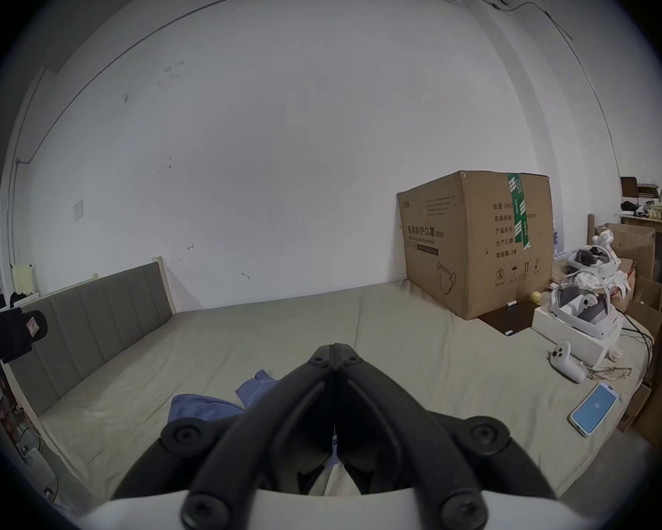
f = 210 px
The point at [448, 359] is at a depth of 47.0 centimeters.
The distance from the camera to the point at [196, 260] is 115.5 centimeters.
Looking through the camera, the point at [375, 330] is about 69.9 centimeters away.
